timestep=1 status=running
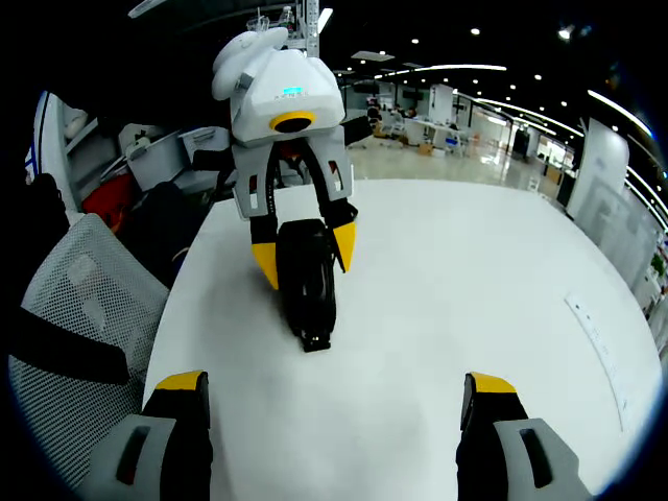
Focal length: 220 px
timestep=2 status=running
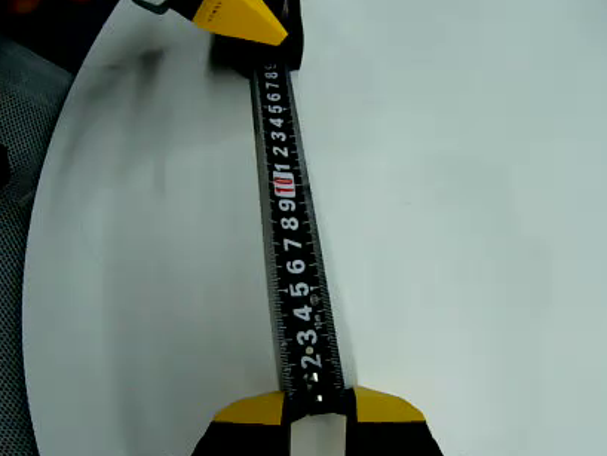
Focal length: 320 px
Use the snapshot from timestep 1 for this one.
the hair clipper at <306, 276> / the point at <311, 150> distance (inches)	4
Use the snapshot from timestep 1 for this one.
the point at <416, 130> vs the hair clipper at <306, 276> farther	point at <416, 130>
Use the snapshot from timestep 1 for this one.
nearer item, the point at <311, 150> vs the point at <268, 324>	point at <311, 150>
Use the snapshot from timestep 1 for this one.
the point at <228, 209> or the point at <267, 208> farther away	point at <228, 209>
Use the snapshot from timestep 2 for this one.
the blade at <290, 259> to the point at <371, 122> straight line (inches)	4
